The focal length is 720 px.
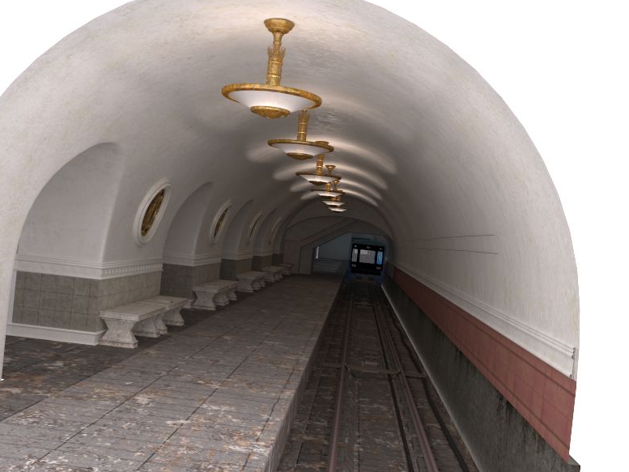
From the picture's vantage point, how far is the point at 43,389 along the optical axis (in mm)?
7566

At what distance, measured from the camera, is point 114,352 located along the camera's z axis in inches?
397

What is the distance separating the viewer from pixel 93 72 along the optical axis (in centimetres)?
708

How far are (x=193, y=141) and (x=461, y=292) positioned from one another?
5.19m

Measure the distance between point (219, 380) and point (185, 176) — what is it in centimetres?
512

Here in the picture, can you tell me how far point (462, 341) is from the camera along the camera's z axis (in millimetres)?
11833

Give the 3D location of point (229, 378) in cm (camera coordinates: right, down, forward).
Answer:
(-109, 183, 917)

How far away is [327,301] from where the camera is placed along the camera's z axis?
72.6ft

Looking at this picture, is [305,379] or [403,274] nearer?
[305,379]

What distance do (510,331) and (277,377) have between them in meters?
3.11

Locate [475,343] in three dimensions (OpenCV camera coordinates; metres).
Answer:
(2.37, 1.59, 10.62)

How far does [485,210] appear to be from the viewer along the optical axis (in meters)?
9.16

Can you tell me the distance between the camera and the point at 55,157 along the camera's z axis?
787 cm

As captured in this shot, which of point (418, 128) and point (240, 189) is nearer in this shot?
point (418, 128)

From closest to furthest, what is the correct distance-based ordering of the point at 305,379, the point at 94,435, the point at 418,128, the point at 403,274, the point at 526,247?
the point at 94,435
the point at 526,247
the point at 418,128
the point at 305,379
the point at 403,274

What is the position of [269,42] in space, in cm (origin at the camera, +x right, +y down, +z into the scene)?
(-49, -213, 793)

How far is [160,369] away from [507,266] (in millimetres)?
4557

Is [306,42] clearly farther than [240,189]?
No

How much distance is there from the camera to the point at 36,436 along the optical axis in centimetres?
597

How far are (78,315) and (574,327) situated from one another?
23.8 feet

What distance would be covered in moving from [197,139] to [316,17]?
5.23 m

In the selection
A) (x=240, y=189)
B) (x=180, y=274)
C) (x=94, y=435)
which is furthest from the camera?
(x=240, y=189)

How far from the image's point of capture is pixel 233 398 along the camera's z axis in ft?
26.6
